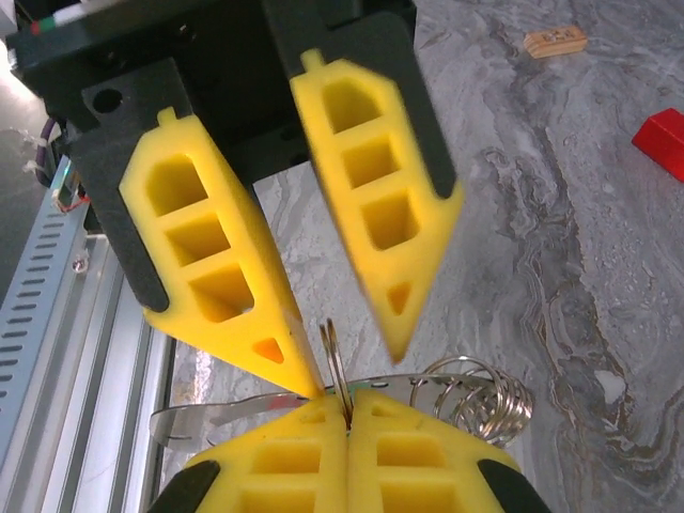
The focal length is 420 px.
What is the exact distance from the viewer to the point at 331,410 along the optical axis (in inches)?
3.22

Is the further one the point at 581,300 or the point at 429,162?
the point at 581,300

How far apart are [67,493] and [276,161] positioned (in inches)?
9.82

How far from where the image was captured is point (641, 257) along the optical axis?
0.326 m

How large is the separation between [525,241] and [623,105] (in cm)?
21.7

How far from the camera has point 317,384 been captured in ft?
0.293

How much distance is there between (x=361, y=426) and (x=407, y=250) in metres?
0.035

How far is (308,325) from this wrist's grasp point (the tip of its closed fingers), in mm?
209

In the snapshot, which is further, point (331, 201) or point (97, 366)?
point (97, 366)

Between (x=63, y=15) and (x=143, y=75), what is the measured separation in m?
0.019

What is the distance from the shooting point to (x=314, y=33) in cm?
8.4

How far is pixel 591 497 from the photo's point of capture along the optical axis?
0.240 metres

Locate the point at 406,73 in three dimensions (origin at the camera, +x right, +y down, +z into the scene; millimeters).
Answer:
(13, -37, 84)

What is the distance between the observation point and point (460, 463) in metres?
0.062

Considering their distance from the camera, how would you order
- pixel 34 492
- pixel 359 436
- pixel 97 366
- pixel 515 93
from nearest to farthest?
pixel 359 436, pixel 34 492, pixel 97 366, pixel 515 93

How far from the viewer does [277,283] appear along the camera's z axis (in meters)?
0.094

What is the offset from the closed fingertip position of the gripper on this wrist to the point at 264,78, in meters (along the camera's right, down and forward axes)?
(-0.021, -0.081, 0.014)

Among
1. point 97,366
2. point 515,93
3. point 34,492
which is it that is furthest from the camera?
point 515,93

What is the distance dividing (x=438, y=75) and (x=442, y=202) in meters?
0.423

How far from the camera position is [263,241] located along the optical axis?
0.343 ft

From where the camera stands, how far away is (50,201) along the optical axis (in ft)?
1.208

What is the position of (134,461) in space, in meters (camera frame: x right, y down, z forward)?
(-0.130, 0.127, 0.257)

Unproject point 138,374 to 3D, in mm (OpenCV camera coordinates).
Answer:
(-141, 81, 286)

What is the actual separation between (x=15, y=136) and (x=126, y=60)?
43.9 centimetres

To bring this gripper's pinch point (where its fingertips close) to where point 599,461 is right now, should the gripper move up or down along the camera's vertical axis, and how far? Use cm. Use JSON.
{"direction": "down", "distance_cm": 8.8}

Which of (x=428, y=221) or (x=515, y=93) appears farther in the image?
(x=515, y=93)

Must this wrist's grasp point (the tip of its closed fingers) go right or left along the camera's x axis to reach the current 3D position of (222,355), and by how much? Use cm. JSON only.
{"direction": "left", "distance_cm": 2.5}
